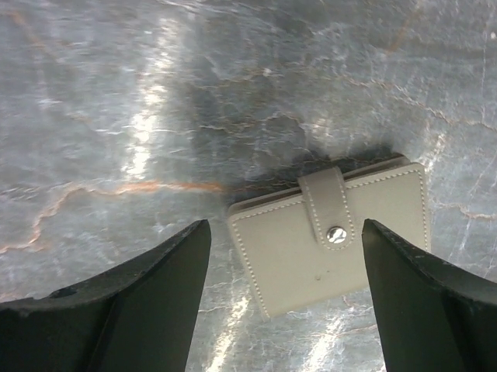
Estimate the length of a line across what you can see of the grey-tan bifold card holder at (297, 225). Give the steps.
Real span ≈ 10.3 cm
Edge pixels: (242, 261), (426, 202)
Span in pixels = √((426 − 242)² + (261 − 202)²) = 193 px
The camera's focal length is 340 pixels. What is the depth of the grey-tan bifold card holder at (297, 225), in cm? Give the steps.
Depth = focal length × real span ÷ span in pixels = 340 × 10.3 ÷ 193 = 18.1 cm
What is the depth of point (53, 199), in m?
0.166
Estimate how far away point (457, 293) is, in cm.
7.3
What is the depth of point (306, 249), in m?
0.181
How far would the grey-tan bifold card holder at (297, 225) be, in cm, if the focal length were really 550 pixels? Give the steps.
Depth = focal length × real span ÷ span in pixels = 550 × 10.3 ÷ 193 = 29.4 cm
